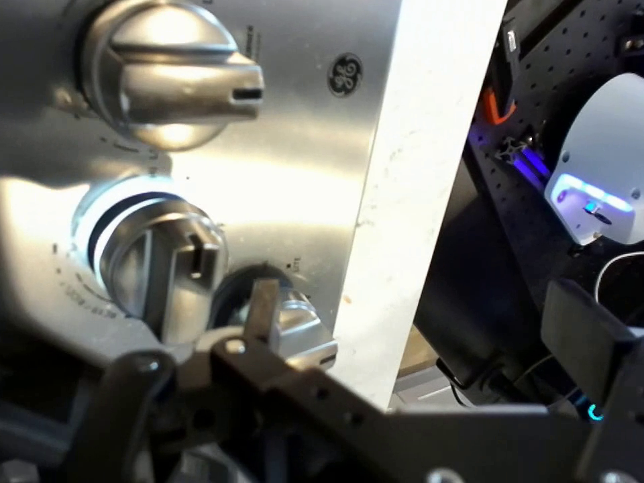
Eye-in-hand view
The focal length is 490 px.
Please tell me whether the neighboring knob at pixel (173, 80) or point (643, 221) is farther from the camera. point (643, 221)
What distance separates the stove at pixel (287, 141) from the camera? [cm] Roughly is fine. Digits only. 19
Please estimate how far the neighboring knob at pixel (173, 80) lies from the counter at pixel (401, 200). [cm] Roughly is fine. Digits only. 16
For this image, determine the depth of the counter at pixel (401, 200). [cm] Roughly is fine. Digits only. 26
